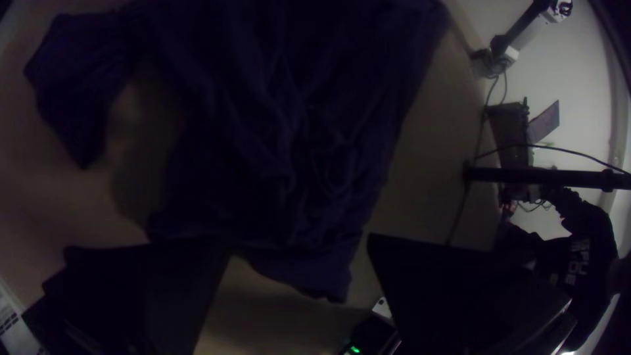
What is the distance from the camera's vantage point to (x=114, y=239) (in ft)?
0.46

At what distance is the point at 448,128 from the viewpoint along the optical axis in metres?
0.33

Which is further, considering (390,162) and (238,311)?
(390,162)

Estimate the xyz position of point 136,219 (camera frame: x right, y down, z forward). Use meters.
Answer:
(-0.136, 0.032, 0.151)

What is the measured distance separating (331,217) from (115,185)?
0.593 feet

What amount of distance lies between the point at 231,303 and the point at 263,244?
0.09 meters

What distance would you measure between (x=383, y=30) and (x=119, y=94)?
1.009 ft

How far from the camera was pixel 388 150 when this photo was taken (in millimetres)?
229

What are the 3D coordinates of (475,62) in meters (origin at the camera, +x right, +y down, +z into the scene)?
(0.467, -0.318, 0.401)

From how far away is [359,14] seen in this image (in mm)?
217

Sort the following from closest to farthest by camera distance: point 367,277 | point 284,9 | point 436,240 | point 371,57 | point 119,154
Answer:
1. point 119,154
2. point 284,9
3. point 371,57
4. point 367,277
5. point 436,240

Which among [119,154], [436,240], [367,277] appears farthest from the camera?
[436,240]

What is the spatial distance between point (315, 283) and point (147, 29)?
251 millimetres

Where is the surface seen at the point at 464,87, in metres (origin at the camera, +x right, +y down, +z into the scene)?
(0.368, -0.210, 0.375)

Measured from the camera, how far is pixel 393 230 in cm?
27.2

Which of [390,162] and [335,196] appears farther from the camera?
[390,162]

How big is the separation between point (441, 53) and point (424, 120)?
0.631 feet

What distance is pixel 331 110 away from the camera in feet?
0.60

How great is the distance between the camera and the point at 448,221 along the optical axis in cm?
34.1

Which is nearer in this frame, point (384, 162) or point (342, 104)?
point (342, 104)

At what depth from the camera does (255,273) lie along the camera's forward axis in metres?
0.20

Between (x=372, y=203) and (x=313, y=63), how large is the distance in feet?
0.46

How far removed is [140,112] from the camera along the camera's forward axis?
150 mm
